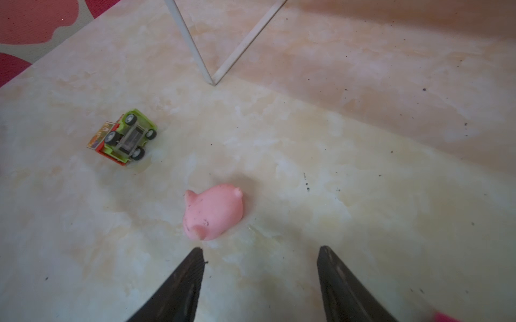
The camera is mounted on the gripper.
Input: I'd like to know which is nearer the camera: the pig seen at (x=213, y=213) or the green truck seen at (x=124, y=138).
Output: The pig is the nearer one.
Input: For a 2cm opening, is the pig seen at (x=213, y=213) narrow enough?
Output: no
